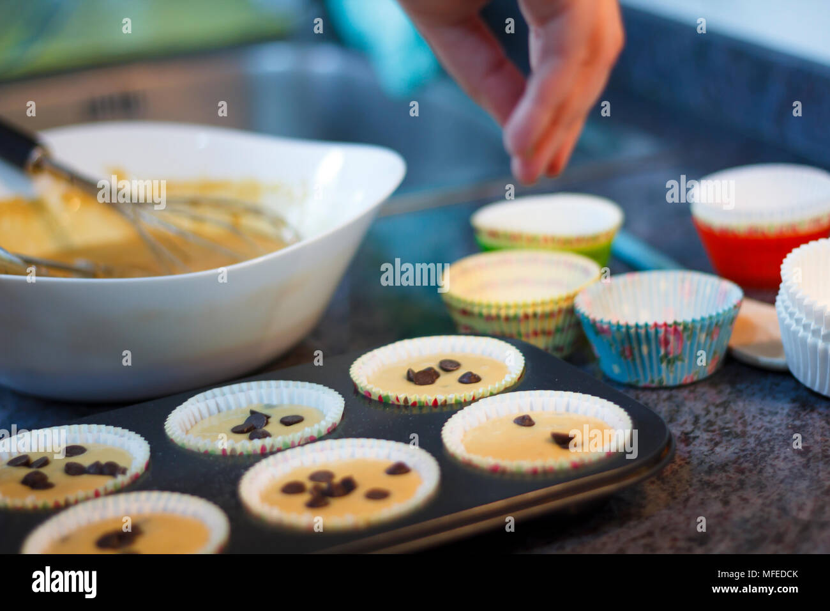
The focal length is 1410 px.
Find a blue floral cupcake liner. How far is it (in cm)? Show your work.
Location: (659, 326)
Edges: (584, 331), (733, 321)
Size in the image = sqrt((733 - 584)^2 + (331 - 321)^2) = 149 px
Actual size ≈ 6.3 cm
Depth = focal length * actual size / size in the image = 1410 * 6.3 / 149 = 59.6 cm
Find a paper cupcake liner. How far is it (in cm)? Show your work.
Location: (133, 509)
Edges: (25, 538), (223, 511)
Size in the image = sqrt((223 - 25)^2 + (538 - 511)^2) = 200 px
Actual size ≈ 7.0 cm
Depth = focal length * actual size / size in the image = 1410 * 7.0 / 200 = 49.4 cm
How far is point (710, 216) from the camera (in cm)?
65.7
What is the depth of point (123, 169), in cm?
74.5
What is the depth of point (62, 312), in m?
0.55
